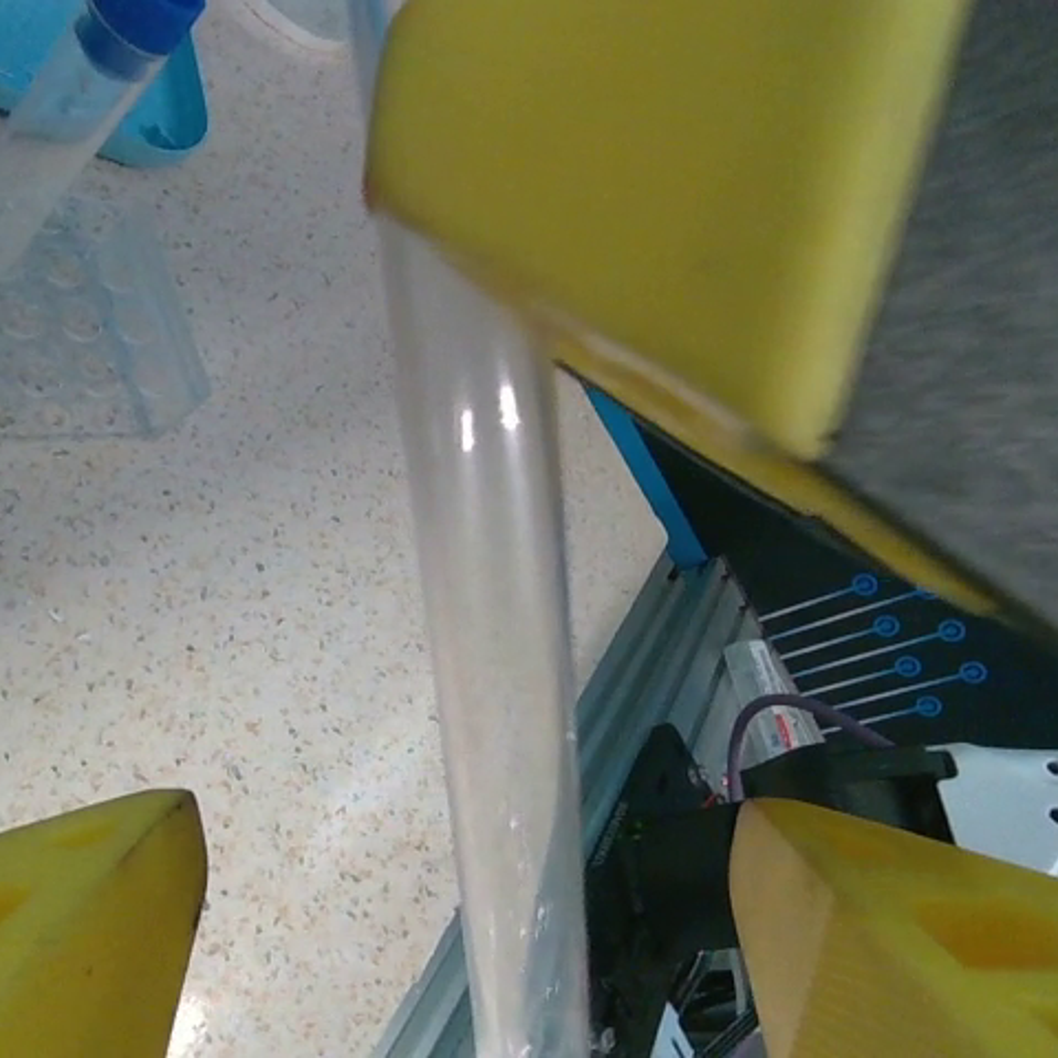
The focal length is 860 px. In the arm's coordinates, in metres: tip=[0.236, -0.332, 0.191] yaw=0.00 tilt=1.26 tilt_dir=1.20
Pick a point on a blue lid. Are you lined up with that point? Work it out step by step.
Blue lid: at (148, 31)
Going straight down, the gripper lands at: (465, 843)
Offset right in the image ≈ -0.058 m
Offset up in the image ≈ 0.118 m
Image right, in the arm's axes = (cos(yaw), sin(yaw)) = (cos(0.00), sin(0.00)) = (1.000, 0.000)
Image up, in the arm's axes = (-sin(yaw), cos(yaw)) = (0.000, 1.000)
Move = offset right × image right + offset up × image up = -0.058 × (1.000, 0.000) + 0.118 × (0.000, 1.000) = (-0.058, 0.118) m
Target = tip + move = (0.236, -0.332) + (-0.058, 0.118) = (0.178, -0.214) m
Length of the move = √((-0.058)² + 0.118²) = 0.131 m
Lined up (within 0.02 m)? 0.131 ≥ 0.02, so no
